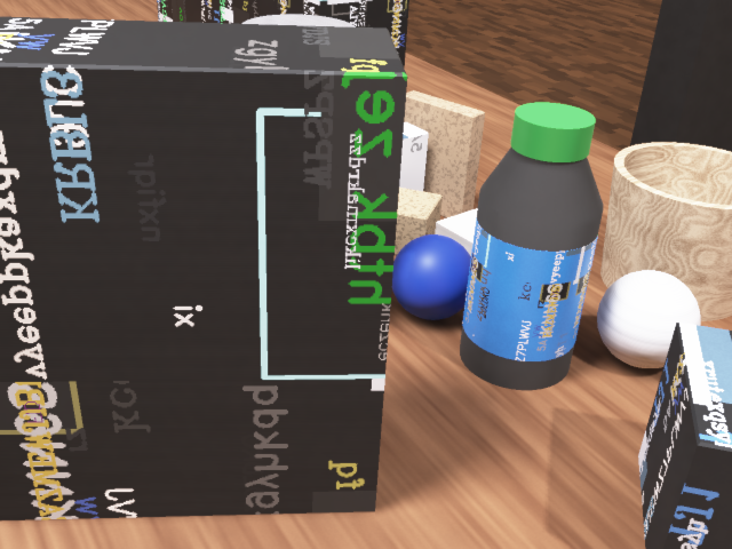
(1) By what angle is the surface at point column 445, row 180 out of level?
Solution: Around 90 deg.
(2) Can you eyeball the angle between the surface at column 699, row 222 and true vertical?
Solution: Around 5 deg.
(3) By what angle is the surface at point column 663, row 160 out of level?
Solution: Around 85 deg.
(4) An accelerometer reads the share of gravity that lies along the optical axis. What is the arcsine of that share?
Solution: Around 30 deg.
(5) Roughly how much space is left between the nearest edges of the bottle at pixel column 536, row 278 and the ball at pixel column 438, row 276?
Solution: Around 0.4 cm.
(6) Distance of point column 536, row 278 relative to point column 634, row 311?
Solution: Around 5.2 cm.
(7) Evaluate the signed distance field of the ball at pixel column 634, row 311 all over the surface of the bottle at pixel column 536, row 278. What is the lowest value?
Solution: Around 1.0 cm.
